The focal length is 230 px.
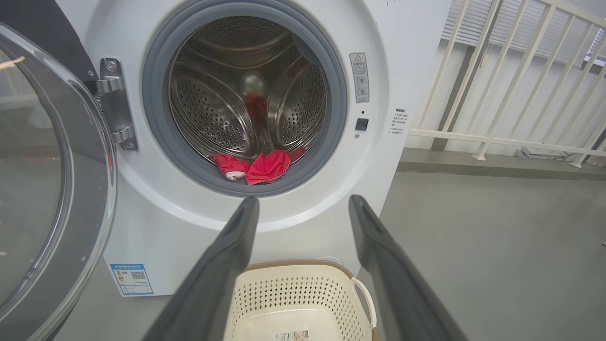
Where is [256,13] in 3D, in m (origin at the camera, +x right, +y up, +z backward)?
(-0.062, 0.205, -0.307)

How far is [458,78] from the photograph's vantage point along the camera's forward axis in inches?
52.69

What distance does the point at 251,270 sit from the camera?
0.475 metres

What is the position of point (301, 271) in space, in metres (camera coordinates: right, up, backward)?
(-0.002, -0.236, -0.509)

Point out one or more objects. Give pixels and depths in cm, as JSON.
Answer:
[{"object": "clothes", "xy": [257, 166], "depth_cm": 47.6}]

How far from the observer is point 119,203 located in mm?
382

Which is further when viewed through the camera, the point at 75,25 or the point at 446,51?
the point at 446,51

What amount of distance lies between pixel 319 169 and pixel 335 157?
3.8 centimetres

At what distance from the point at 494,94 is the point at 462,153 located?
1.364 ft

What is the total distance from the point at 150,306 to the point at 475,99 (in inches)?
70.26

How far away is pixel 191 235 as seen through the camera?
0.439 meters

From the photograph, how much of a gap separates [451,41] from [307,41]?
4.162 feet

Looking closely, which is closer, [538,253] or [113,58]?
[113,58]

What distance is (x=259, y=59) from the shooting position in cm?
59.7

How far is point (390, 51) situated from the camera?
34.8 cm

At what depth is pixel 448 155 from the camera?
1532mm

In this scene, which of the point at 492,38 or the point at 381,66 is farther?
the point at 492,38

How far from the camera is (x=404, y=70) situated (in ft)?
1.198
